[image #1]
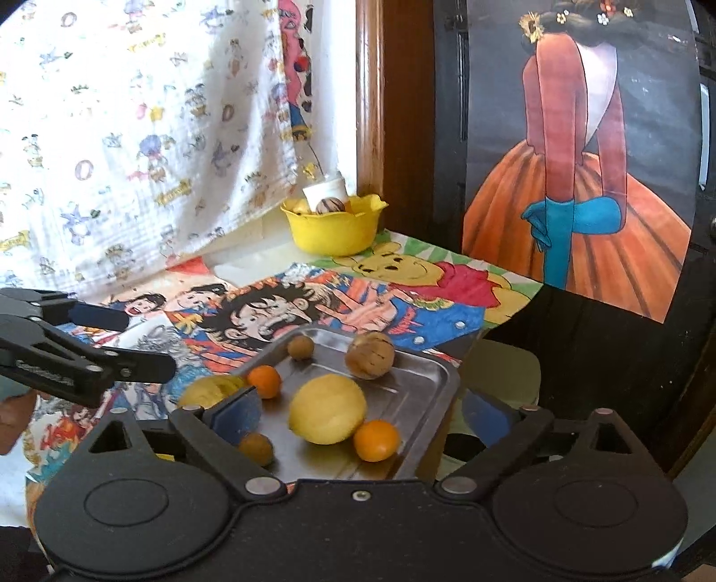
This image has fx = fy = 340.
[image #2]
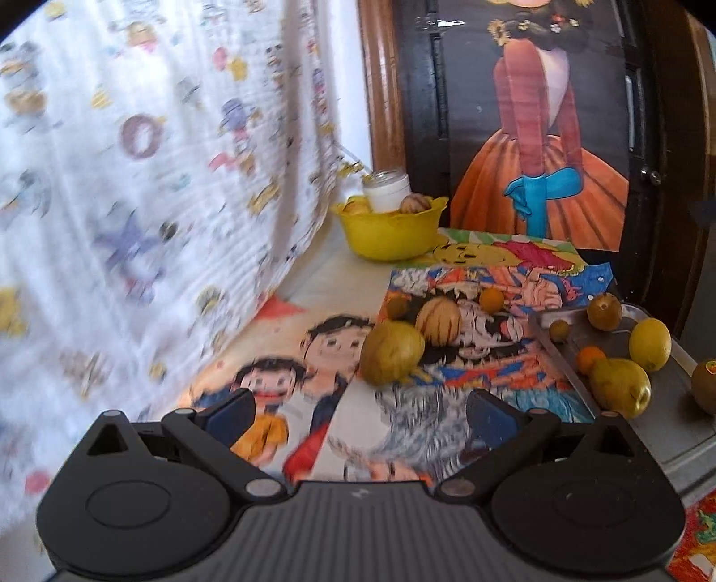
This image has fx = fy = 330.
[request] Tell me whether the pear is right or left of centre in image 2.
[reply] right
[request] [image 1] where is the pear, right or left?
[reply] left
